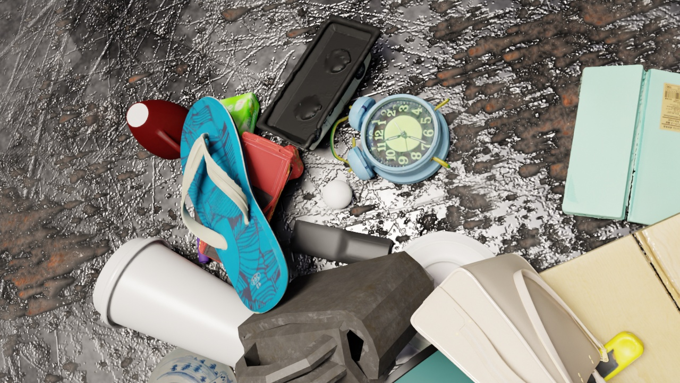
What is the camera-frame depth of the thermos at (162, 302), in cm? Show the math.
Edges: (100, 271), (246, 319)
True span across the view: about 20.5 cm
Span in the image = sqrt((246 - 100)^2 + (319 - 271)^2) = 154 px
Focal length: about 490 px
Depth = focal length * true span / span in the image = 490 * 20.5 / 154 = 65.2 cm
